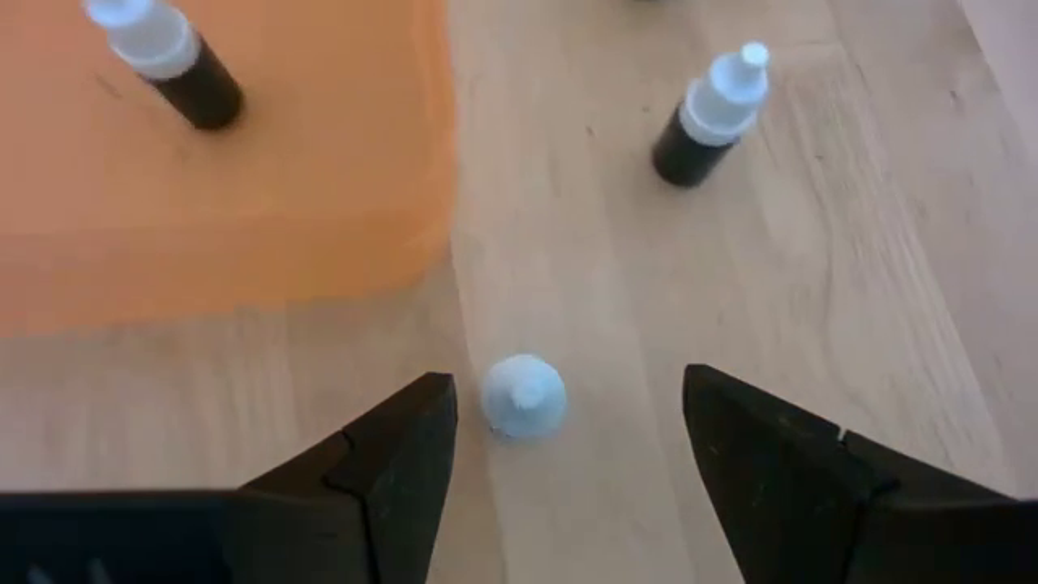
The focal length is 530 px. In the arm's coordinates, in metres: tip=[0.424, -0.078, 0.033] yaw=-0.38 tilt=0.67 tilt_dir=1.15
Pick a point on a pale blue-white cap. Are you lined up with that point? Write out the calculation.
Pale blue-white cap: at (523, 398)
Spot straight below the gripper: (560, 399)
Error right in the image ≈ -0.009 m
Error up in the image ≈ -0.001 m
Image right, in the arm's axes = (cos(yaw), sin(yaw)) = (cos(-0.38), sin(-0.38)) = (0.929, -0.371)
Image up, in the arm's axes = (-sin(yaw), cos(yaw)) = (0.371, 0.929)
Move = error right × image right + error up × image up = -0.009 × (0.929, -0.371) + (-0.001) × (0.371, 0.929) = (-0.009, 0.002) m
Target = tip + move = (0.424, -0.078) + (-0.009, 0.002) = (0.415, -0.076) m
Distance to move = √((-0.009)² + 0.002²) = 0.009 m
Lined up (within 0.02 m)? 0.009 < 0.02, so yes
